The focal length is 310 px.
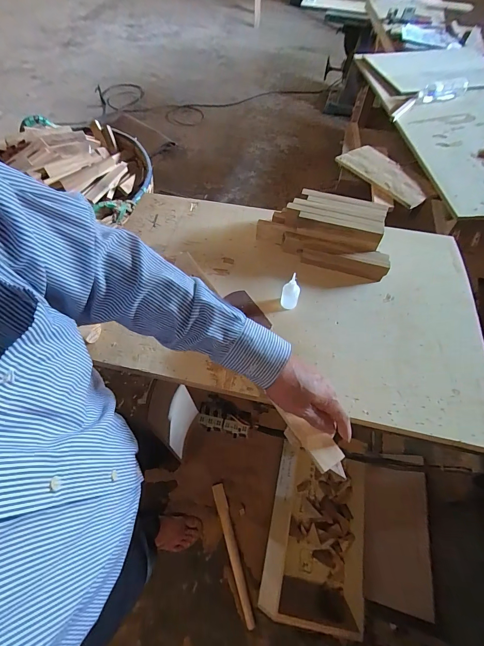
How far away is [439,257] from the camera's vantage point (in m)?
0.733

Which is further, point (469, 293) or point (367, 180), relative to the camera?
point (367, 180)

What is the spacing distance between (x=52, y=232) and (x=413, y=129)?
4.687 feet

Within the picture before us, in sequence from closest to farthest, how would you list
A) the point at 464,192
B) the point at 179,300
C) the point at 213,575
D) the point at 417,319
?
1. the point at 179,300
2. the point at 417,319
3. the point at 464,192
4. the point at 213,575

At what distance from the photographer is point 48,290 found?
1.081 ft

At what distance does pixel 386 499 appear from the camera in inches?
46.46

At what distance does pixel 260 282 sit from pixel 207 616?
1.192 m

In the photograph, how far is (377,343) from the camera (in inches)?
24.10

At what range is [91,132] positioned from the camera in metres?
1.680

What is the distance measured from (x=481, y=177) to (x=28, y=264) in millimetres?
1340

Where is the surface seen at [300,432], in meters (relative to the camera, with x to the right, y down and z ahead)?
(0.089, 0.167, 0.476)

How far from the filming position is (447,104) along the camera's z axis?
4.343 ft

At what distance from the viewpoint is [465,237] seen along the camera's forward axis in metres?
1.215

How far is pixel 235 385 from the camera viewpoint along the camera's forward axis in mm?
555

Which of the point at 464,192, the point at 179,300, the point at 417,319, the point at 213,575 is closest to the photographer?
the point at 179,300

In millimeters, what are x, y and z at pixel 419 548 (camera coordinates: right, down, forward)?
(588, 750, 1038)

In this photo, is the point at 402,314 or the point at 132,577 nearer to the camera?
the point at 132,577

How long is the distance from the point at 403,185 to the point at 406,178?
0.166 feet

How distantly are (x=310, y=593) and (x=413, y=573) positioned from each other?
34.8 cm

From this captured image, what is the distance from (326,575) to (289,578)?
0.136m

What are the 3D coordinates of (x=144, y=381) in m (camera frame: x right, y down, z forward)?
(-0.488, 0.291, 1.565)

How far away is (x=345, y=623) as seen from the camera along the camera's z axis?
0.997 m

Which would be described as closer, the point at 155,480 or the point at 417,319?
the point at 417,319
